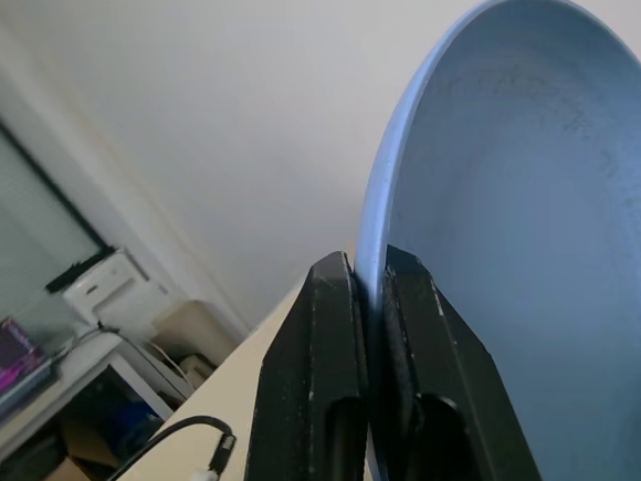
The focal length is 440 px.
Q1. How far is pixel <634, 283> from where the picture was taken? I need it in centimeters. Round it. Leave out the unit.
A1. 19

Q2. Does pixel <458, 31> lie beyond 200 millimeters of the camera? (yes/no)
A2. No

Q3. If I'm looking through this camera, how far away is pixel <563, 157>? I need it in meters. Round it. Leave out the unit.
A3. 0.17

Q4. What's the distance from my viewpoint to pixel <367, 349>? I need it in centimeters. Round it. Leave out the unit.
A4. 7

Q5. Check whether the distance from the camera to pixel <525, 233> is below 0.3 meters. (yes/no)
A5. Yes

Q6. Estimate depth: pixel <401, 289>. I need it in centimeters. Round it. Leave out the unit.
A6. 7

